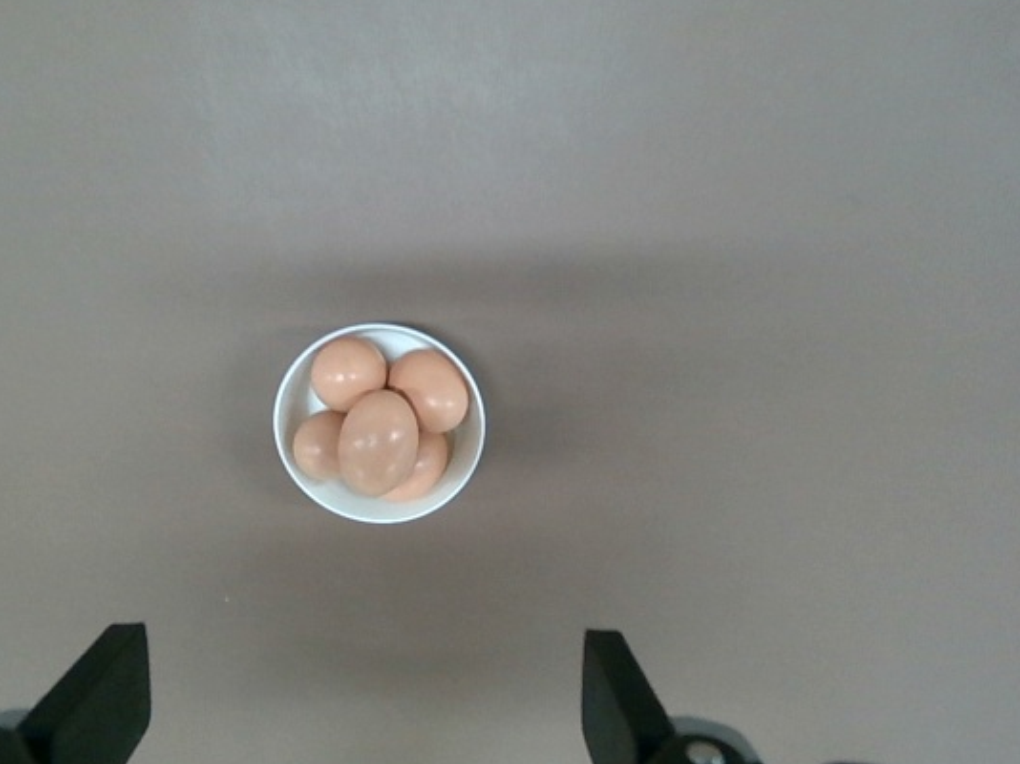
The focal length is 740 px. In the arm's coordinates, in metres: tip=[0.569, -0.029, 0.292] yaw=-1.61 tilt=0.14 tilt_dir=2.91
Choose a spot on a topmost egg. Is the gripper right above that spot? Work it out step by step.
Topmost egg: pixel (350, 367)
Where the gripper would land: (409, 363)
Error right in the image ≈ -0.031 m
Error up in the image ≈ 0.003 m
Image right, in the arm's axes = (cos(yaw), sin(yaw)) = (cos(-1.61), sin(-1.61)) = (-0.039, -0.999)
Image up, in the arm's axes = (-sin(yaw), cos(yaw)) = (0.999, -0.039)
Move = error right × image right + error up × image up = -0.031 × (-0.039, -0.999) + 0.003 × (0.999, -0.039) = (0.004, 0.031) m
Goal = tip + move = (0.569, -0.029) + (0.004, 0.031) = (0.573, 0.002) m
Distance to move = √(0.004² + 0.031²) = 0.031 m
Lined up (within 0.02 m)? 0.031 ≥ 0.02, so no
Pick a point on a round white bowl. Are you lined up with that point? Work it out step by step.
Round white bowl: pixel (298, 402)
Where the gripper would land: (409, 363)
Error right in the image ≈ -0.065 m
Error up in the image ≈ -0.023 m
Image right, in the arm's axes = (cos(yaw), sin(yaw)) = (cos(-1.61), sin(-1.61)) = (-0.039, -0.999)
Image up, in the arm's axes = (-sin(yaw), cos(yaw)) = (0.999, -0.039)
Move = error right × image right + error up × image up = -0.065 × (-0.039, -0.999) + (-0.023) × (0.999, -0.039) = (-0.020, 0.066) m
Goal = tip + move = (0.569, -0.029) + (-0.020, 0.066) = (0.549, 0.037) m
Distance to move = √((-0.020)² + 0.066²) = 0.069 m
Lined up (within 0.02 m)? 0.069 ≥ 0.02, so no
